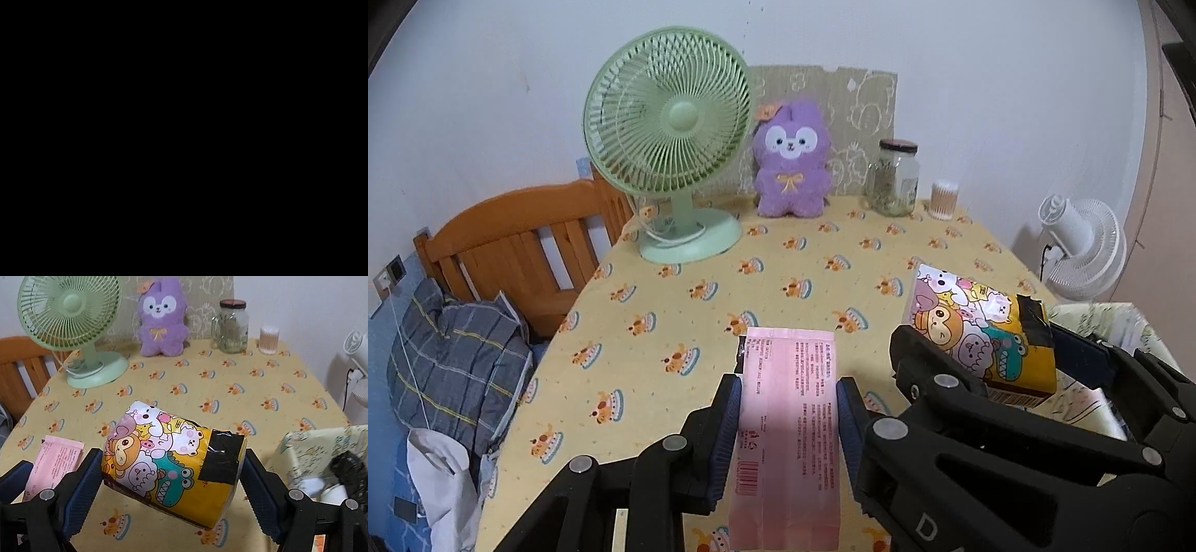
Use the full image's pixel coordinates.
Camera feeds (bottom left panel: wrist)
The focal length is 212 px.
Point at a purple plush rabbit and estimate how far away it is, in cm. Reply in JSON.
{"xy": [161, 322], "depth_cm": 52.8}
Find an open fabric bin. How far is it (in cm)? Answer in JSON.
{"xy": [316, 452], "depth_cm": 19.3}
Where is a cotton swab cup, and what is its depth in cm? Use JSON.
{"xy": [269, 340], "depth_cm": 52.5}
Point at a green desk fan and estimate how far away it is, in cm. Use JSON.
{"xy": [73, 322], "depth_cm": 35.5}
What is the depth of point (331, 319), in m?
0.569
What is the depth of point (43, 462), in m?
0.128
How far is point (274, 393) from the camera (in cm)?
40.1
